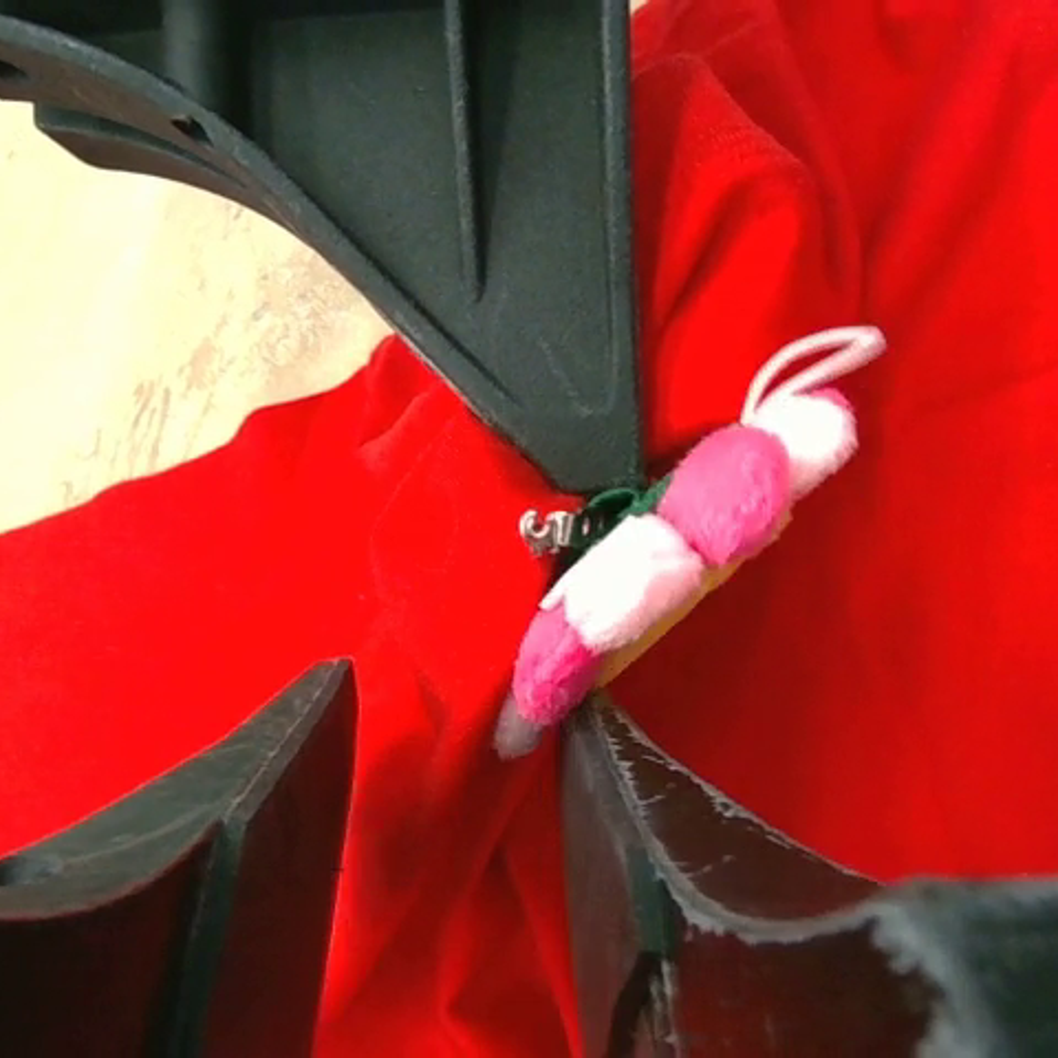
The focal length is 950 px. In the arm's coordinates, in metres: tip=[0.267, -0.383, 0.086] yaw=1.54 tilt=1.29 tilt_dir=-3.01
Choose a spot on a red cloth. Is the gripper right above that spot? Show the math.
Red cloth: pixel (1056, 662)
Going straight down, the gripper lands at: (454, 689)
Offset right in the picture ≈ 0.084 m
Offset up in the picture ≈ 0.011 m
Picture right, in the arm's axes = (cos(yaw), sin(yaw)) = (cos(1.54), sin(1.54)) = (0.031, 1.000)
Picture up, in the arm's axes = (-sin(yaw), cos(yaw)) = (-1.000, 0.031)
Move = offset right · picture right + offset up · picture up = 0.084 · (0.031, 1.000) + 0.011 · (-1.000, 0.031) = (-0.008, 0.084) m
Goal = tip + move = (0.267, -0.383) + (-0.008, 0.084) = (0.259, -0.299) m
Distance to move = √((-0.008)² + 0.084²) = 0.084 m
Lined up (within 0.02 m)? 0.084 ≥ 0.02, so no
